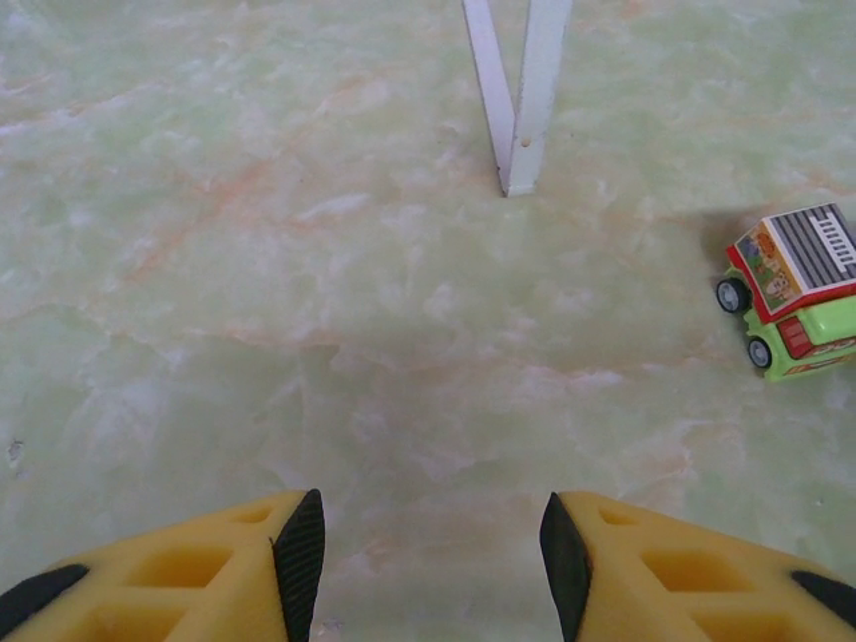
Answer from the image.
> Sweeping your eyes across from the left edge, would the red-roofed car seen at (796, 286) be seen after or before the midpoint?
after
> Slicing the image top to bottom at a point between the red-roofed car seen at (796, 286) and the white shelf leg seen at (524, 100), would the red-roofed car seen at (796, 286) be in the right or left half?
right
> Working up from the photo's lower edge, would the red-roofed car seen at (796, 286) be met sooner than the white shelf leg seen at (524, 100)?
yes
